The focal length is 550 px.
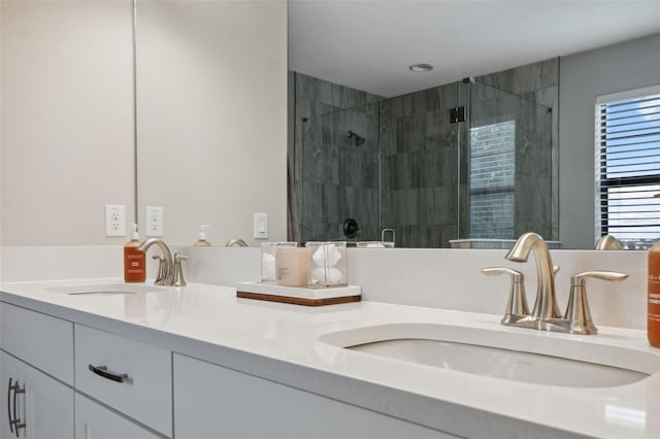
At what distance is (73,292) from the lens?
68.7 inches

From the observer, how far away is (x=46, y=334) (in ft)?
4.38

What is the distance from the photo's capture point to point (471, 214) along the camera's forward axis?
113 cm

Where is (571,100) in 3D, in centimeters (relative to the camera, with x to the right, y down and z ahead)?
(43, -21, 98)

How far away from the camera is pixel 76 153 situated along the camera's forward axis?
77.1 inches

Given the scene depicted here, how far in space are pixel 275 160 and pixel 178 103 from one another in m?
0.65

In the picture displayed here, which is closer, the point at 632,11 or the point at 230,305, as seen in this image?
the point at 632,11

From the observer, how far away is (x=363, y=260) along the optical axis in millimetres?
1338

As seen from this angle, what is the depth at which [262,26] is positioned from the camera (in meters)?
1.87

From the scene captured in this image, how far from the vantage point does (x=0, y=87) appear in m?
1.84

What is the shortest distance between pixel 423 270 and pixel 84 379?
30.4 inches

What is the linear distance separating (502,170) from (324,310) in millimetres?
471

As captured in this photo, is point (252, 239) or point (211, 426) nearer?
point (211, 426)

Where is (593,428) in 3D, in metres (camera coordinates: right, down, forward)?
(0.21, 0.17, 0.45)

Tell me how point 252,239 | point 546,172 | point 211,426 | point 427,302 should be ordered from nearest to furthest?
point 211,426 → point 546,172 → point 427,302 → point 252,239

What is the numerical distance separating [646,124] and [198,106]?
1.59 metres

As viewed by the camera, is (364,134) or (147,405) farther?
(364,134)

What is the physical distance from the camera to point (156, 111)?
83.4 inches

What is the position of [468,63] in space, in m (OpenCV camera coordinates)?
(0.29, -0.33, 1.15)

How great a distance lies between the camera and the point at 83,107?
1979 millimetres

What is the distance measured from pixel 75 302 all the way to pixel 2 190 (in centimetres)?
73

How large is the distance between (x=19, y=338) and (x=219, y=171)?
0.83 metres

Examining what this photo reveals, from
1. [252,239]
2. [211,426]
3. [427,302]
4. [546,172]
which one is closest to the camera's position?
[211,426]
